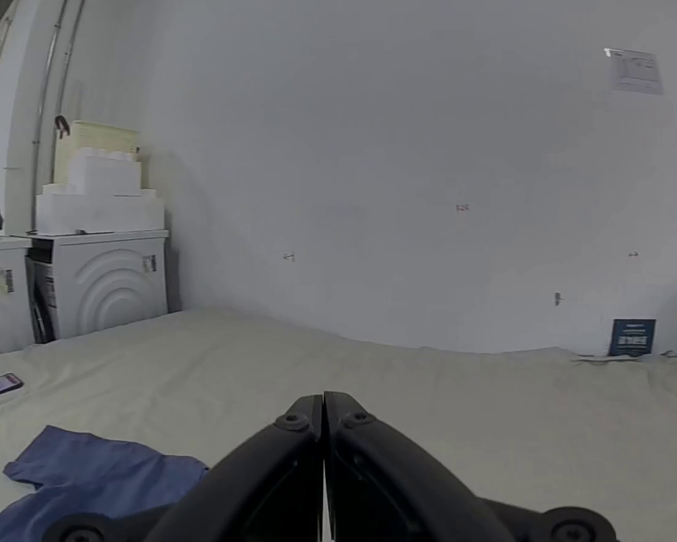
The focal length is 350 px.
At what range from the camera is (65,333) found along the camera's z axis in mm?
981

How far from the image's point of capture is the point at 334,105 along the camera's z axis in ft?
3.924

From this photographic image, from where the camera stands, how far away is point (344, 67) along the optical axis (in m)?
1.158

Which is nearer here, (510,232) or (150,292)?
(510,232)

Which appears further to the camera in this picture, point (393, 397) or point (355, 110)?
point (355, 110)

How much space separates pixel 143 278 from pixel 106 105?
1.361 m

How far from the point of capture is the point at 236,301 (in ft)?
4.829

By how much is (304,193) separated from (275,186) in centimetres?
13.1

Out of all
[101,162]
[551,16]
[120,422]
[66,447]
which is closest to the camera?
[66,447]

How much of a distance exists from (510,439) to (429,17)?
131.8 centimetres

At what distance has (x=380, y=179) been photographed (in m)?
1.173

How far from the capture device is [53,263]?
930 mm

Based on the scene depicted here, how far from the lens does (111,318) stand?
117.9cm

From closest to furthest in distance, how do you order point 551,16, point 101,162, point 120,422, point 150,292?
point 120,422, point 551,16, point 101,162, point 150,292

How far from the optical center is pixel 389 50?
108.8 cm

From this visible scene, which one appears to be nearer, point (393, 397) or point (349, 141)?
point (393, 397)

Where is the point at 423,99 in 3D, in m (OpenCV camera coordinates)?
(0.298, -0.585, 1.076)

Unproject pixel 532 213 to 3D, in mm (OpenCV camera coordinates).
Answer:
(626, -175, 999)

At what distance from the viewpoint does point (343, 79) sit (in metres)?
1.167

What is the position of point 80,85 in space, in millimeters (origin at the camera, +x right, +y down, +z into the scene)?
(-1598, -1121, 1538)

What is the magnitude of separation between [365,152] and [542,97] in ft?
2.147

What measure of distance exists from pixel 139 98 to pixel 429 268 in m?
1.800

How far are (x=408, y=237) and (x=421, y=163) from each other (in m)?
0.255
